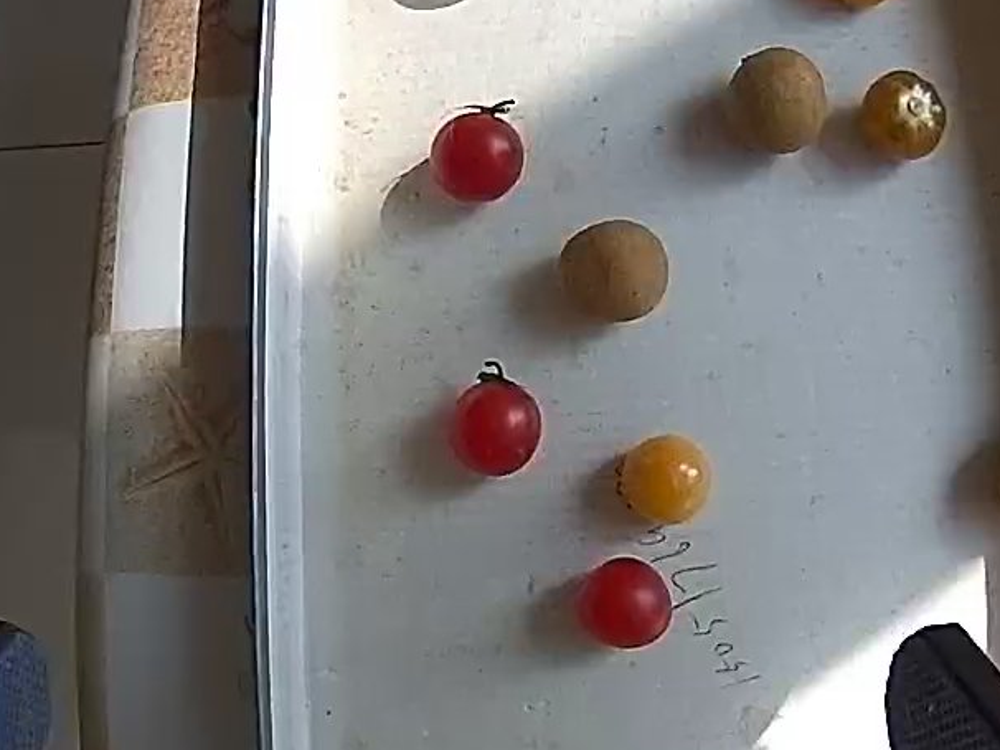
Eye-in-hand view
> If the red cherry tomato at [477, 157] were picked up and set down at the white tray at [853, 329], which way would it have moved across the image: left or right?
right
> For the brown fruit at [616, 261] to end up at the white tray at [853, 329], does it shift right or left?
right
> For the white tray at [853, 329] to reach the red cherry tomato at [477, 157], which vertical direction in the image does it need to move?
up
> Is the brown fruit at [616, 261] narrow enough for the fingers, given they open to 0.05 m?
yes
